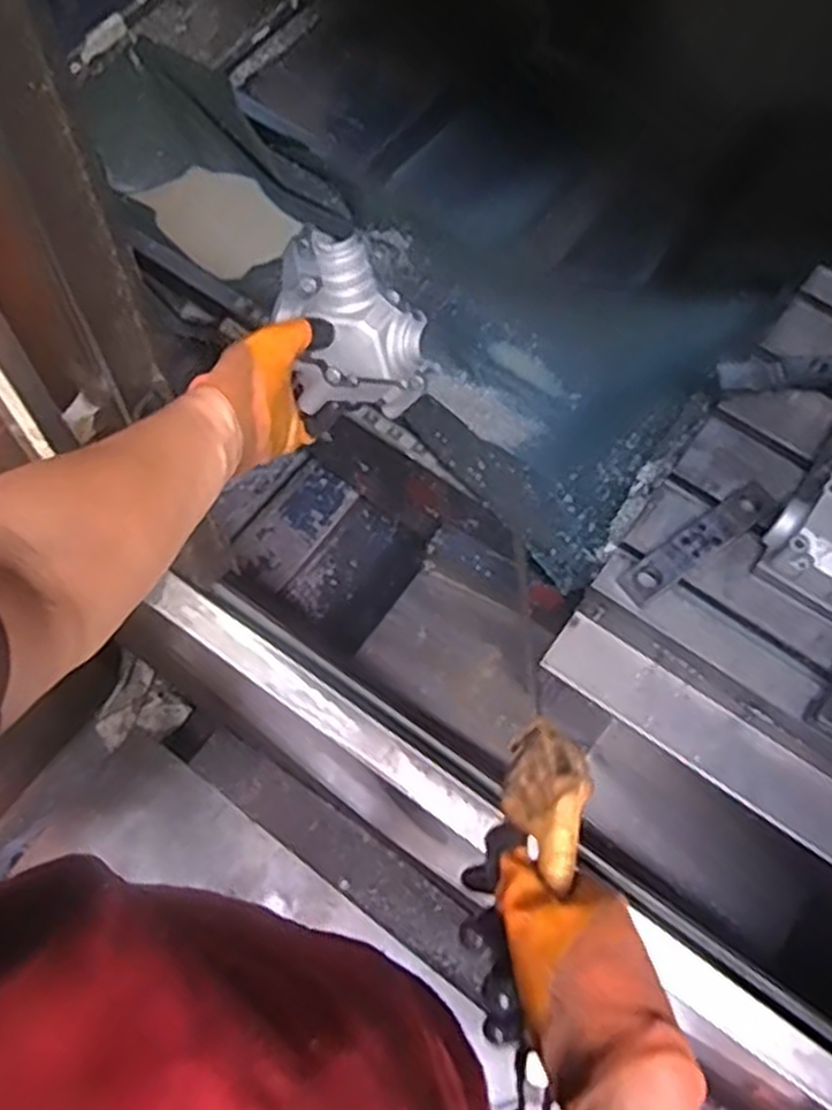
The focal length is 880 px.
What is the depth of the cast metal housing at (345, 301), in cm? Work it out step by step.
Endpoints: (315, 229), (315, 417)
Actual span: about 15.4 cm
Span in the image = 417 - 229 = 188 px
Depth = focal length * actual span / span in the image = 880 * 15.4 / 188 = 72.1 cm
